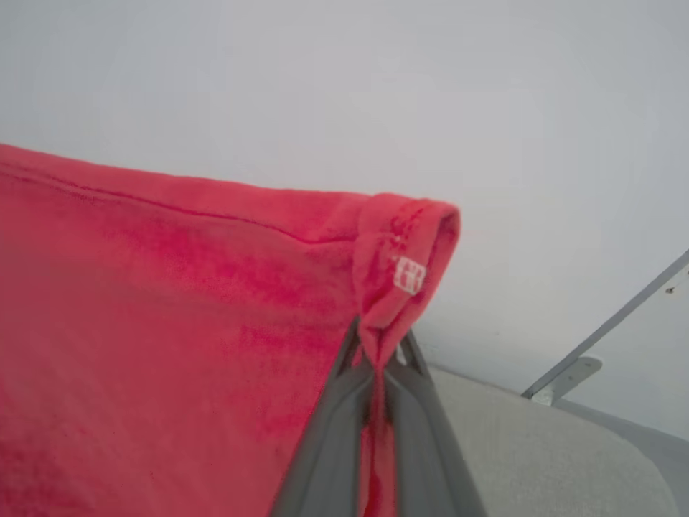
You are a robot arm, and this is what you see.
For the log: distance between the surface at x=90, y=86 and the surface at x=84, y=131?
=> about 76 millimetres
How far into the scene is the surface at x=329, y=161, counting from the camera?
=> about 377 millimetres
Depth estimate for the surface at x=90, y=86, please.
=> about 383 millimetres
